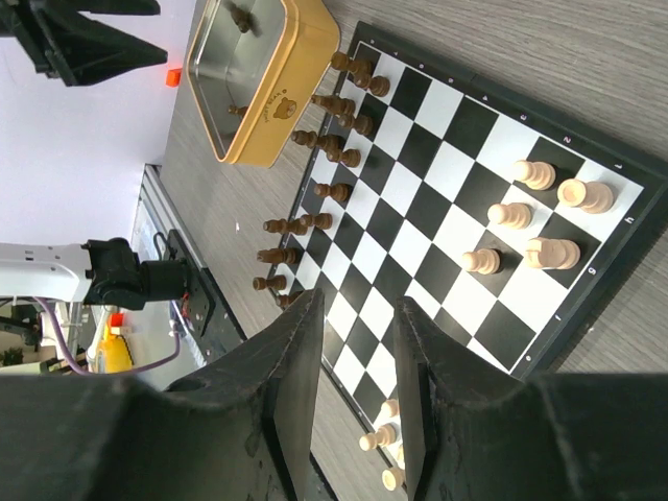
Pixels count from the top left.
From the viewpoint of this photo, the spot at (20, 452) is 3cm away.
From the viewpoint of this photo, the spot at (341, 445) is 42cm away.
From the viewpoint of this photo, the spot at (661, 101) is 22cm away.
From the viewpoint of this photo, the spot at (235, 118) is 56cm away.
